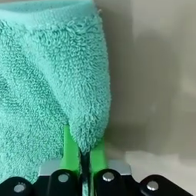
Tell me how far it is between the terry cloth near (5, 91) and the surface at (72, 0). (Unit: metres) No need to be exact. around 0.06 metres
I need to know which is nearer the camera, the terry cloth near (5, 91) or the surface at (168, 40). the surface at (168, 40)
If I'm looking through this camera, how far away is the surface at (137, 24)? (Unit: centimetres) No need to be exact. around 13 centimetres
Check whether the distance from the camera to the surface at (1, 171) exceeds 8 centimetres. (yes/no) yes
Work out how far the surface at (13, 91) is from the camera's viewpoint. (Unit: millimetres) around 154 millimetres
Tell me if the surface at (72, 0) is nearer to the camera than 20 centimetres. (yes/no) yes
